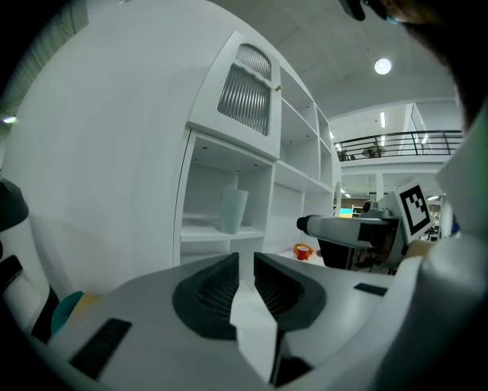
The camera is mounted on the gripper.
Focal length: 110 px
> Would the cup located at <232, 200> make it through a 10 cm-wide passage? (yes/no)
Yes.
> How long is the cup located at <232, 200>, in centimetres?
Estimated 11.8 cm.
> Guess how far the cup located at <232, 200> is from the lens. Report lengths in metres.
Estimated at 0.293 m.
